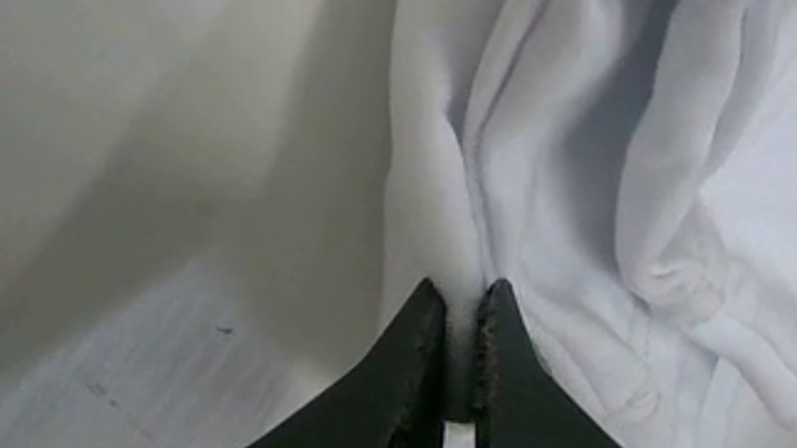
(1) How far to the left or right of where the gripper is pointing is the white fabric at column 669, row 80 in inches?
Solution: 1.3in right to line up with the white fabric.
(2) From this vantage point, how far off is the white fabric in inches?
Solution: The white fabric sits about 6.3in away.
